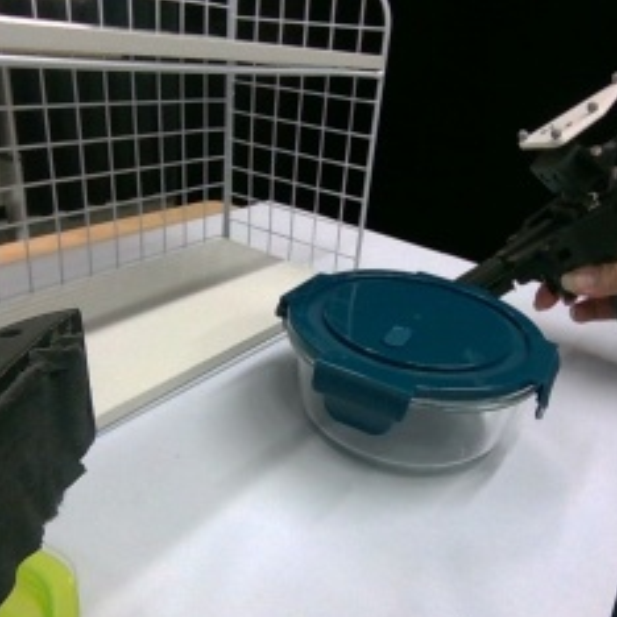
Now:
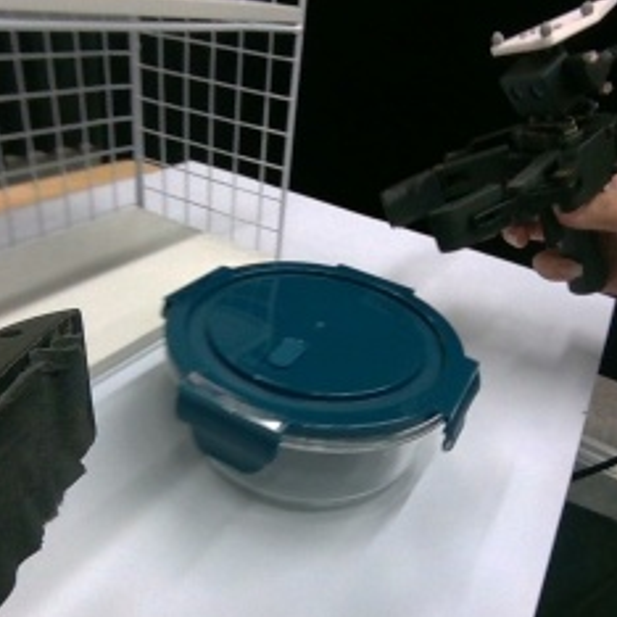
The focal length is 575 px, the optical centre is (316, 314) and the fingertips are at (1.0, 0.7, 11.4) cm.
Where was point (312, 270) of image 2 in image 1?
[402, 276]
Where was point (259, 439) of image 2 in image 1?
[390, 399]
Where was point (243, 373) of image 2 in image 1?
[365, 350]
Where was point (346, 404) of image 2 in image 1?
[455, 374]
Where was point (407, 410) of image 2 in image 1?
[505, 379]
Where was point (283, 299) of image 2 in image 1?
[383, 297]
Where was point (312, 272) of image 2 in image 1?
[402, 278]
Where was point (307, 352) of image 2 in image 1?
[413, 336]
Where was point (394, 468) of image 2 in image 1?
[489, 438]
